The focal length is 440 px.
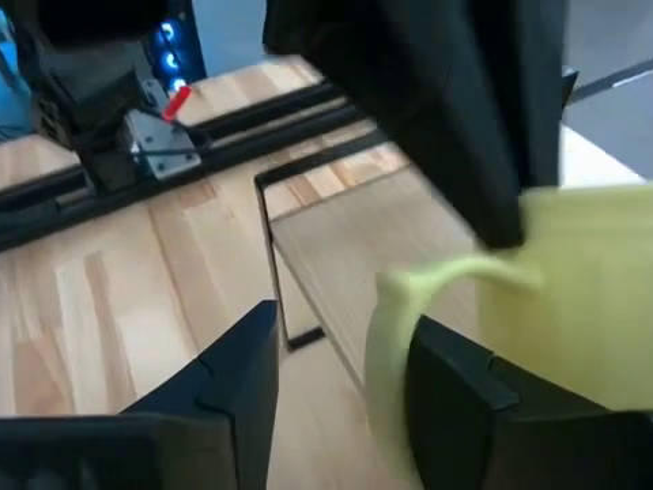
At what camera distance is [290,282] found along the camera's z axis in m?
0.390

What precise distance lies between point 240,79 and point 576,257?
1.892 feet

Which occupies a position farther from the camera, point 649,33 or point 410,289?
point 649,33

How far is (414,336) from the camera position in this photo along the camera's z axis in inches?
3.51

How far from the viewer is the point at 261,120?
1.698 feet

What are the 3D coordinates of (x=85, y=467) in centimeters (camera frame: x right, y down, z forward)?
(-1.9, 1.8, 3.4)

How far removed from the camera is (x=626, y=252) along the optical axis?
8.8cm

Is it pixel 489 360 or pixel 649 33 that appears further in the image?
pixel 649 33

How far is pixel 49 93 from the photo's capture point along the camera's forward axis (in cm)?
33.9

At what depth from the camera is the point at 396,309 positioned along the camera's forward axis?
92mm

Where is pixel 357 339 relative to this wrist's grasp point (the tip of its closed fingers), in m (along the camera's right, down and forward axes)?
(0.009, 0.023, 0.085)

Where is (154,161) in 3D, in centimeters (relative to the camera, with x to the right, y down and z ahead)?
(-18.0, -8.7, 45.0)

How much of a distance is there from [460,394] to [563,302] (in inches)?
1.56

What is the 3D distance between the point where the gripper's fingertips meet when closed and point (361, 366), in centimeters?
8.5

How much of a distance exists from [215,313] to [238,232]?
91 millimetres

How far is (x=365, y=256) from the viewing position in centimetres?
22.2

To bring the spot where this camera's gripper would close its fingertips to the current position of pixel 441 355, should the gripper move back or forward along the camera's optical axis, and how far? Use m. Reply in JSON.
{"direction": "back", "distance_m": 0.031}

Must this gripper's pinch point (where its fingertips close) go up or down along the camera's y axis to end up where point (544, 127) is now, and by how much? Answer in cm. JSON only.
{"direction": "up", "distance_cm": 4.2}

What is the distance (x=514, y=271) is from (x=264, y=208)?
0.494ft

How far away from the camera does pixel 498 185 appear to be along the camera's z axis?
91mm

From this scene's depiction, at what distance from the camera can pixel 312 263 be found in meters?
0.221

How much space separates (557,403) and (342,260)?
0.159 m

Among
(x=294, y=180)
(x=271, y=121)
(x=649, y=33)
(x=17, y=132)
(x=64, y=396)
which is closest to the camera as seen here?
(x=64, y=396)

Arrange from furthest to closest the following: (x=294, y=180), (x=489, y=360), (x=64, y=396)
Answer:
(x=294, y=180) > (x=64, y=396) > (x=489, y=360)

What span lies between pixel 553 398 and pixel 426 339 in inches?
0.96

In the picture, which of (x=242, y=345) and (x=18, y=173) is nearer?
(x=242, y=345)

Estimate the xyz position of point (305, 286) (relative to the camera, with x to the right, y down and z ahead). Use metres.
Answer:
(-0.010, 0.020, 0.214)
